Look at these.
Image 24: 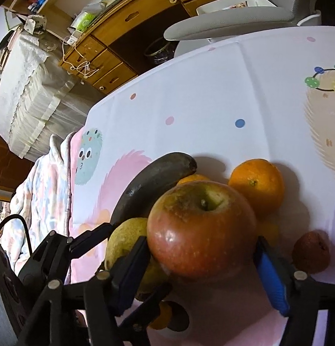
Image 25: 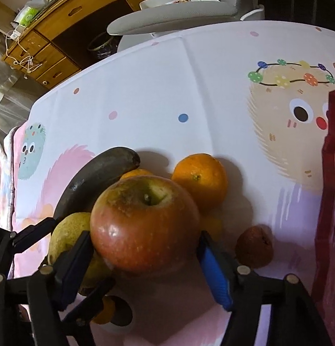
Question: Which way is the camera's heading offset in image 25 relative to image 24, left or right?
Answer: right

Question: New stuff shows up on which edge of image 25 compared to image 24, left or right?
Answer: right

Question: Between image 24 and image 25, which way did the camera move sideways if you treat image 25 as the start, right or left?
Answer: left

